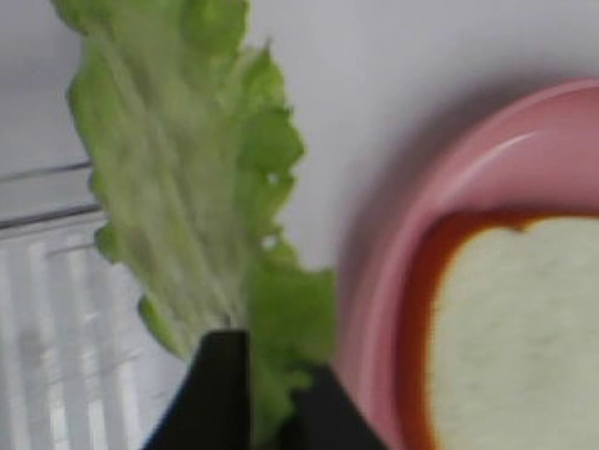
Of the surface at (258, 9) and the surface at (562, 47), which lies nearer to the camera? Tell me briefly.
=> The surface at (258, 9) sits closer.
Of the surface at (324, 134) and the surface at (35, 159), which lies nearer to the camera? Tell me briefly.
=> The surface at (35, 159) sits closer.
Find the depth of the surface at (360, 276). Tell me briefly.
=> The camera is 31.4 centimeters from the surface at (360, 276).
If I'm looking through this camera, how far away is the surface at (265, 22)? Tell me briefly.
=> 29.7 centimeters or so.
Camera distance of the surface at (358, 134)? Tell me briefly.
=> It's about 31.3 centimeters away.
